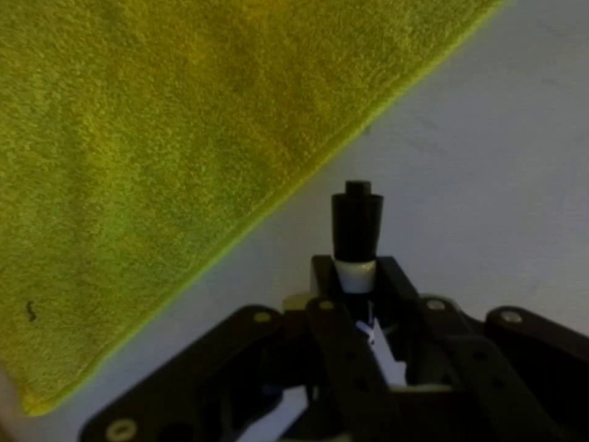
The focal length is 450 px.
Operator: How far does the point at (258, 314) lie from the point of view of this shot? Roughly is fine. Answer in a sentence.
Robot: The picture puts the point at (258, 314) at a depth of 0.12 metres.
Operator: What distance separates the point at (416, 287) from the camera? Roughly is fine. Answer in a sentence.
Robot: From where the picture was taken, the point at (416, 287) is about 0.20 metres away.
Operator: what is distance of the point at (253, 29) to the camera
Roughly is fine. Tell me briefly.
Robot: The camera depth at the point at (253, 29) is 0.20 metres.
Operator: What's the camera's distance to the point at (214, 235)? Roughly is fine. Answer in a sentence.
Robot: Measured from the camera, the point at (214, 235) is 0.22 metres away.
Operator: Is the point at (411, 161) nearer to the camera than the point at (456, 313), or the other way round? Answer in a sentence.
Robot: In the depth comparison of the point at (456, 313) and the point at (411, 161), the closer one is the point at (456, 313).
Operator: The point at (386, 213) — depth? Roughly is fine. Tell me briefly.
Robot: The point at (386, 213) sits 0.20 metres from the camera.
